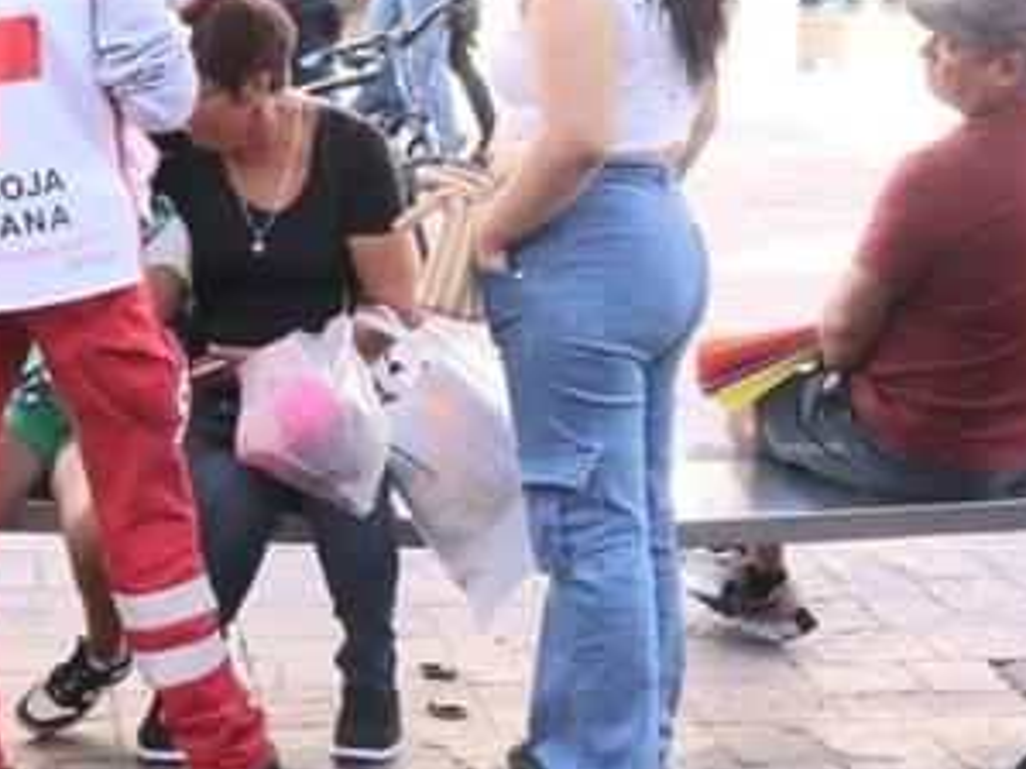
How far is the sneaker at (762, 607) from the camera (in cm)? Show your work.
Edges: (724, 560), (801, 638)
Real size parallel to the image plane: about 22.7 cm
Apparent size = sqrt((801 - 724)^2 + (638 - 560)^2) = 110 px
Focal length: about 3100 px
Distance = focal length * real size / apparent size = 3100 * 22.7 / 110 = 639.7 cm
